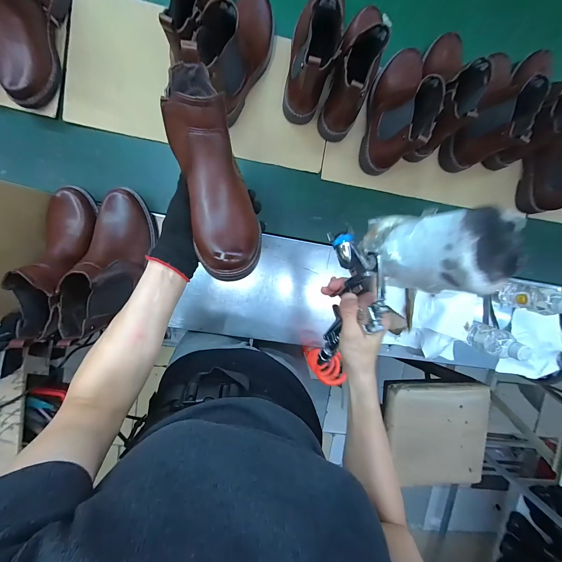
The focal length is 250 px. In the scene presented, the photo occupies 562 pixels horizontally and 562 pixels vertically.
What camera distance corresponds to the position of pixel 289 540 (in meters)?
0.176

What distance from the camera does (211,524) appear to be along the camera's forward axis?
0.171 metres

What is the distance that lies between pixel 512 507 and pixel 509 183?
1676 millimetres

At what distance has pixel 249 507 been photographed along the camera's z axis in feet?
0.617

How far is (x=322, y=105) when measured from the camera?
52.6 centimetres

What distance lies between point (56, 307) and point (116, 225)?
0.169 meters

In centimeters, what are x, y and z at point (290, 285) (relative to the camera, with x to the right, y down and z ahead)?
(2.1, 1.0, 57.6)

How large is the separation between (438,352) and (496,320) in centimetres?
17.7

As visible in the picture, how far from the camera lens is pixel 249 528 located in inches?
7.00

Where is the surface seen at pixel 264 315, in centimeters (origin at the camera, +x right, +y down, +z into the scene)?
(-3.6, 7.8, 57.4)

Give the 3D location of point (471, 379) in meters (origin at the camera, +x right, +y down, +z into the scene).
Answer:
(0.573, 0.297, 0.765)

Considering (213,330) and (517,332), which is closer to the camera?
(213,330)

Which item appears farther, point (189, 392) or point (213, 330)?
point (213, 330)

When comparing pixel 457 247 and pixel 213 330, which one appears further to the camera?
pixel 213 330

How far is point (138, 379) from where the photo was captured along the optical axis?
12.64 inches

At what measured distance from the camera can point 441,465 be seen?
75.6cm

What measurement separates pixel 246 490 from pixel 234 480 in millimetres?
12

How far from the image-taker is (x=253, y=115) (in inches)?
21.42

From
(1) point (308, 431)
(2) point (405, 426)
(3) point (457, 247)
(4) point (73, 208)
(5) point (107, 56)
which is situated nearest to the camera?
(3) point (457, 247)

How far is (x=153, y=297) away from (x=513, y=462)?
2502mm

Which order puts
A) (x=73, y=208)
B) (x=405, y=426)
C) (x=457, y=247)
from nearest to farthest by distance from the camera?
1. (x=457, y=247)
2. (x=73, y=208)
3. (x=405, y=426)

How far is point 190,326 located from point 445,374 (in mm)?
792

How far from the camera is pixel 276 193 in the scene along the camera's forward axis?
0.578 m
